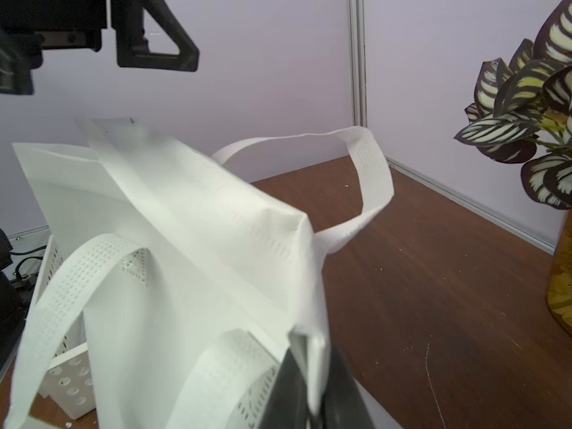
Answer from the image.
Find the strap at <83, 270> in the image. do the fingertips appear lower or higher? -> lower
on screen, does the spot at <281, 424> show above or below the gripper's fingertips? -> below
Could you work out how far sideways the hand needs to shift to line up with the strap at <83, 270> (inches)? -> left: 4.8 in
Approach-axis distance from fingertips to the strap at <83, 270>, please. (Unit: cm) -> 6.5 cm
